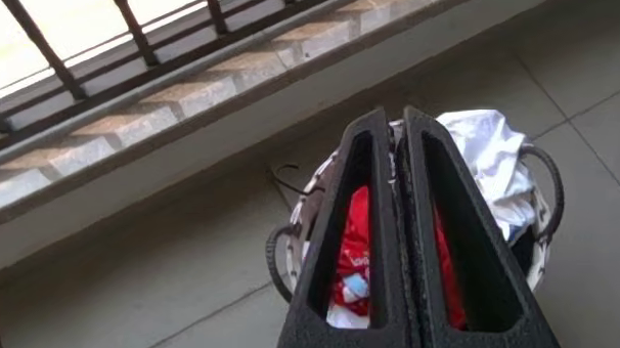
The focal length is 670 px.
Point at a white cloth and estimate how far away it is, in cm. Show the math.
Location: (486, 138)
Endpoints: (471, 110), (533, 222)
Span in the image = √((533 − 471)² + (222 − 110)²) = 128 px
Physical span ≈ 19.3 cm
Depth = focal length × physical span / span in the image = 670 × 19.3 / 128 = 101.0 cm
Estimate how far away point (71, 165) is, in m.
1.128
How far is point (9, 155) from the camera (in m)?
1.123
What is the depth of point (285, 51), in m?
1.206
